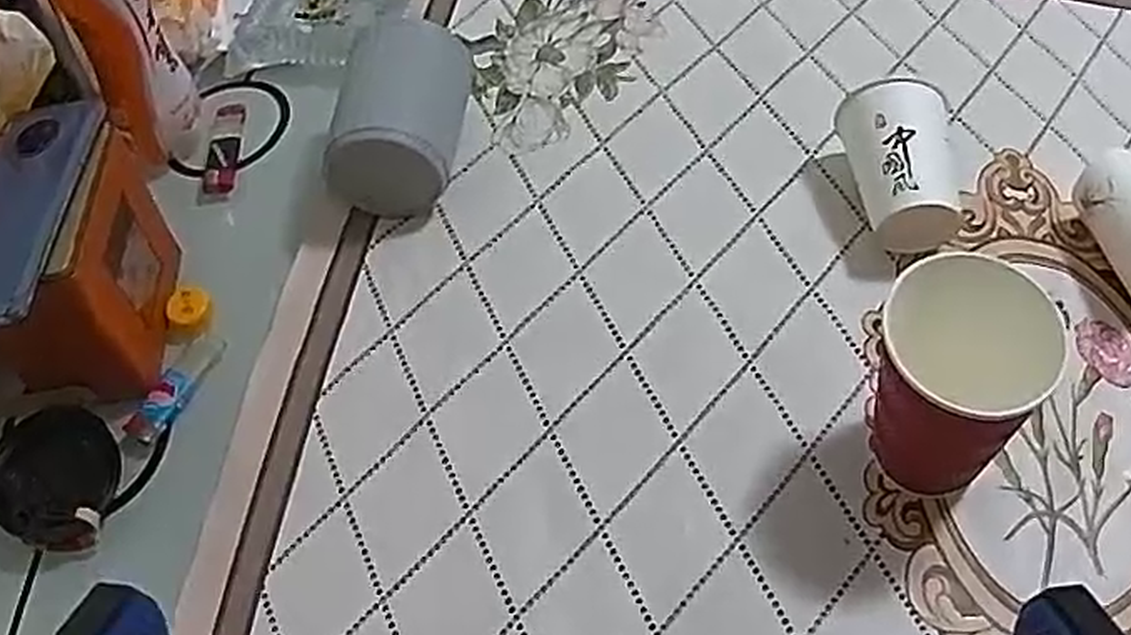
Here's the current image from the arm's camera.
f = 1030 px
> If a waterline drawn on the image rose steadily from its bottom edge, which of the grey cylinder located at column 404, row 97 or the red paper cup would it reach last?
The grey cylinder.
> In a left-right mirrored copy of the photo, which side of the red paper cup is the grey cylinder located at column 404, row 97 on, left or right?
Right.
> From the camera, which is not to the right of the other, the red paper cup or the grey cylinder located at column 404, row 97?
The grey cylinder.
